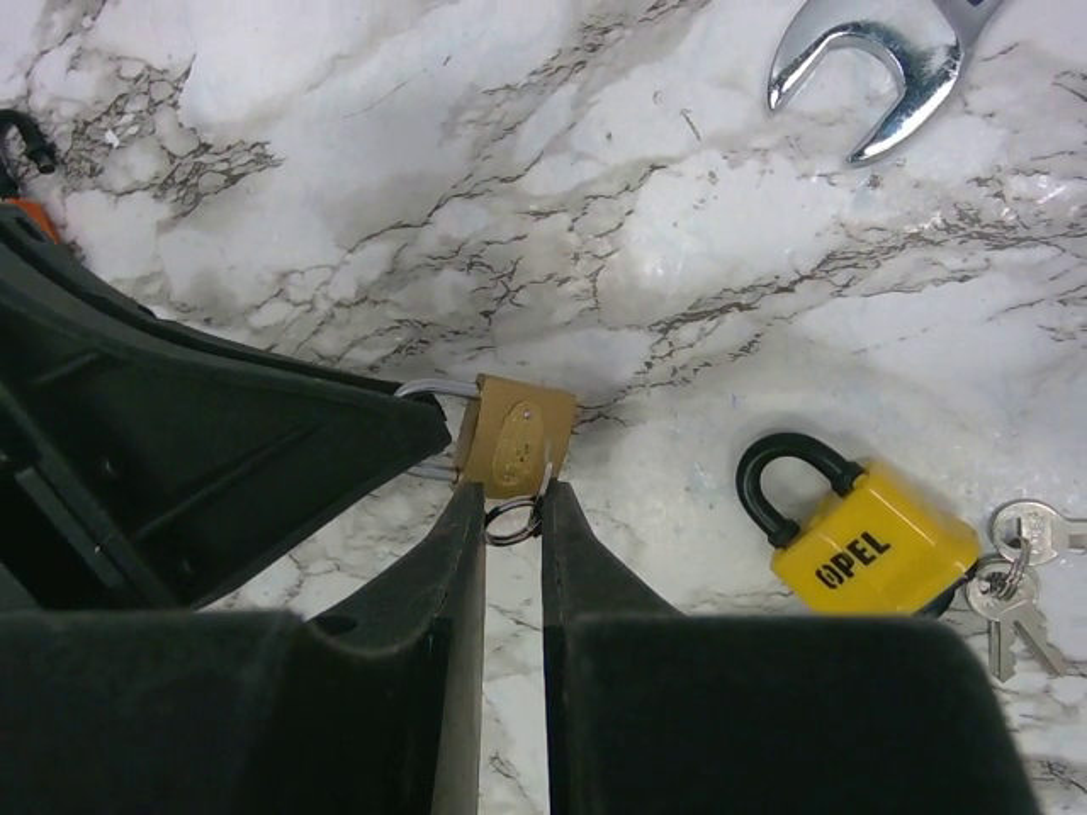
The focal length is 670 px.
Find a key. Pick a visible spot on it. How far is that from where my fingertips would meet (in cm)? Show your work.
Where the fingertips would meet: at (520, 499), depth ≈ 14.9 cm
Key: at (1050, 533), depth ≈ 19.3 cm
Ahead = object depth - fingertip depth = 19.3 - 14.9 = 4.4 cm
Right of the fingertips ≈ 15.3 cm
Down from the fingertips ≈ 1.6 cm
Distance = sqrt(ahead^2 + right^2 + down^2) = sqrt(4.4^2 + 15.3^2 + 1.6^2) = 16.0 cm
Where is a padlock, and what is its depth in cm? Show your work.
Pixel: (877, 550)
Opposite edges: (797, 595), (891, 469)
Span in the image = sqrt((891 - 797)^2 + (595 - 469)^2) = 157 px
True span ≈ 4.6 cm
Distance from the camera = focal length * true span / span in the image = 670 * 4.6 / 157 = 19.6 cm
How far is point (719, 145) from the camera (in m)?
0.205
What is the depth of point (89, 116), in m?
0.291
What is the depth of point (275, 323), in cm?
27.6
